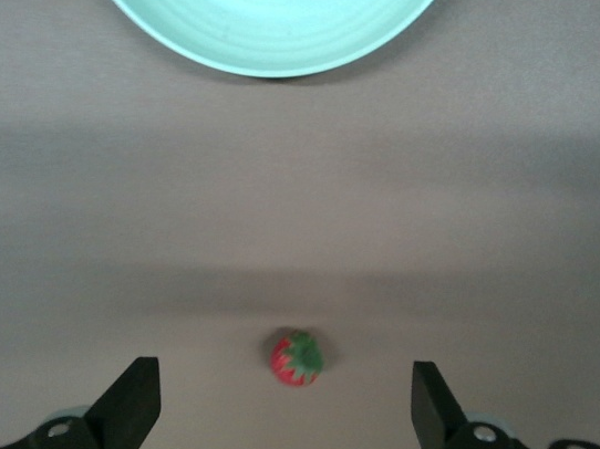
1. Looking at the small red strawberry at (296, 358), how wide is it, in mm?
about 31 millimeters
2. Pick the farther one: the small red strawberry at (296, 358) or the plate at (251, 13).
the small red strawberry
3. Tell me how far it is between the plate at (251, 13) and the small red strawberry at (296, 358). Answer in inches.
about 7.6 inches
